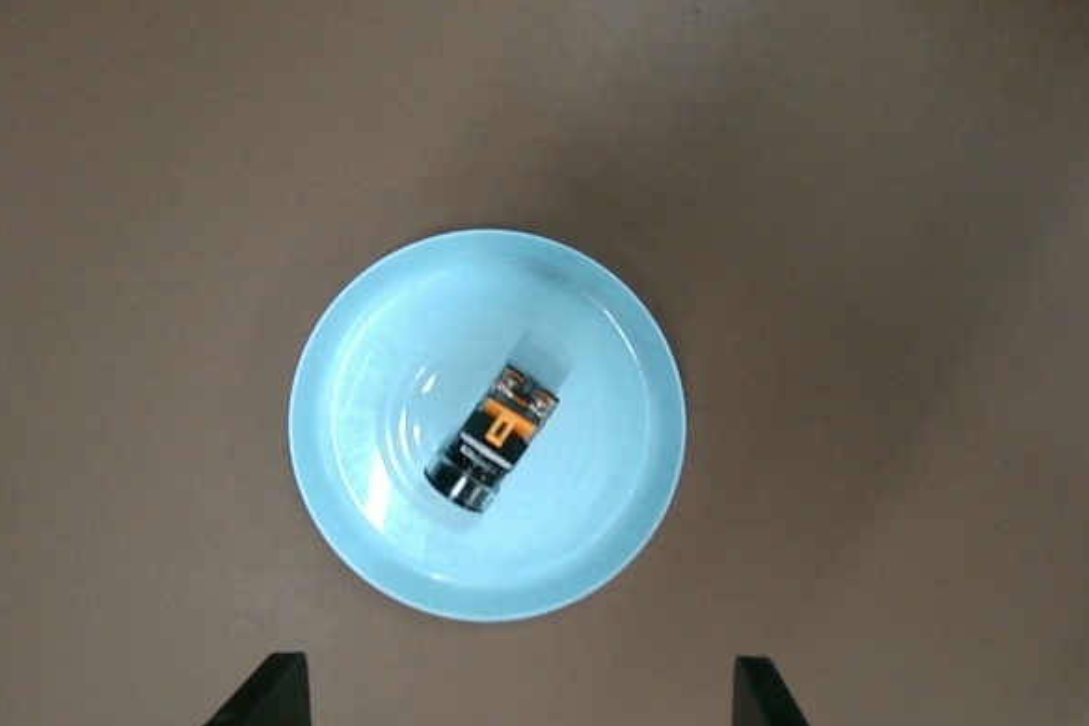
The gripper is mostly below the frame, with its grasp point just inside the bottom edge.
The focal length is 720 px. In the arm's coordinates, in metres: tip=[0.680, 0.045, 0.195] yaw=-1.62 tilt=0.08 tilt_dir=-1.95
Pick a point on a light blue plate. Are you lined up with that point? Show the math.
Light blue plate: pixel (416, 339)
Going straight down, the gripper lands at: (516, 503)
Gap right in the image ≈ -0.045 m
Gap up in the image ≈ 0.082 m
Image right, in the arm's axes = (cos(yaw), sin(yaw)) = (cos(-1.62), sin(-1.62)) = (-0.049, -0.999)
Image up, in the arm's axes = (-sin(yaw), cos(yaw)) = (0.999, -0.049)
Move = gap right · image right + gap up · image up = -0.045 · (-0.049, -0.999) + 0.082 · (0.999, -0.049) = (0.084, 0.041) m
New position = tip + move = (0.680, 0.045) + (0.084, 0.041) = (0.764, 0.086) m
Distance to move = √(0.084² + 0.041²) = 0.093 m
Lined up (within 0.02 m)? 0.093 ≥ 0.02, so no
